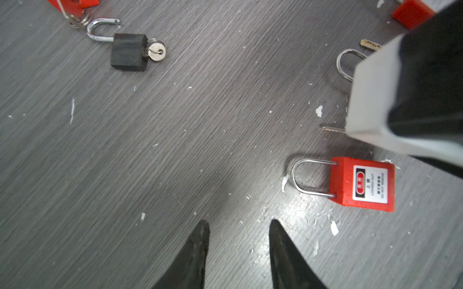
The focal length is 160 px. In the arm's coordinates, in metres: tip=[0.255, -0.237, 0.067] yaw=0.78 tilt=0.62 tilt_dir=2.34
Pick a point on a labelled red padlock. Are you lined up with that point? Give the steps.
Labelled red padlock: pixel (362, 183)
Where the gripper would land if it went straight down: (235, 206)
Offset right in the picture ≈ 0.107 m
Offset up in the picture ≈ 0.020 m
Picture right, in the arm's axes = (cos(yaw), sin(yaw)) = (cos(0.78), sin(0.78)) = (0.711, 0.703)
Picture up, in the arm's axes = (-sin(yaw), cos(yaw)) = (-0.703, 0.711)
Move = offset right × picture right + offset up × picture up = 0.107 × (0.711, 0.703) + 0.020 × (-0.703, 0.711) = (0.062, 0.089) m
Target = tip + move = (0.255, -0.237) + (0.062, 0.089) = (0.317, -0.148) m
Distance to move = √(0.062² + 0.089²) = 0.108 m
Lined up (within 0.02 m)? 0.108 ≥ 0.02, so no
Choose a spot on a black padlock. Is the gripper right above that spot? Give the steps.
Black padlock: pixel (129, 51)
Where the gripper would land if it went straight down: (235, 206)
Offset right in the picture ≈ -0.100 m
Offset up in the picture ≈ 0.135 m
Picture right, in the arm's axes = (cos(yaw), sin(yaw)) = (cos(0.78), sin(0.78)) = (0.711, 0.703)
Picture up, in the arm's axes = (-sin(yaw), cos(yaw)) = (-0.703, 0.711)
Move = offset right × picture right + offset up × picture up = -0.100 × (0.711, 0.703) + 0.135 × (-0.703, 0.711) = (-0.166, 0.026) m
Target = tip + move = (0.255, -0.237) + (-0.166, 0.026) = (0.089, -0.211) m
Distance to move = √((-0.166)² + 0.026²) = 0.168 m
Lined up (within 0.02 m)? 0.168 ≥ 0.02, so no
